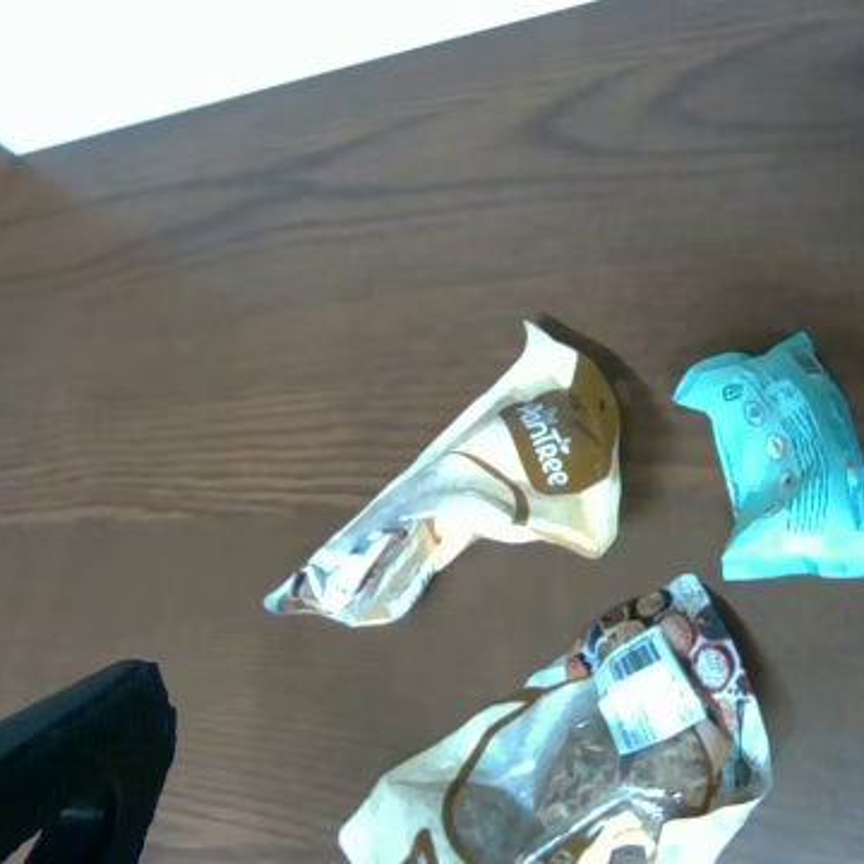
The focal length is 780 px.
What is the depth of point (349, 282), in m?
0.523
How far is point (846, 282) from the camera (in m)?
0.404
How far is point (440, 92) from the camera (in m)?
0.551
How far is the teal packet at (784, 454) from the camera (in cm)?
35.2
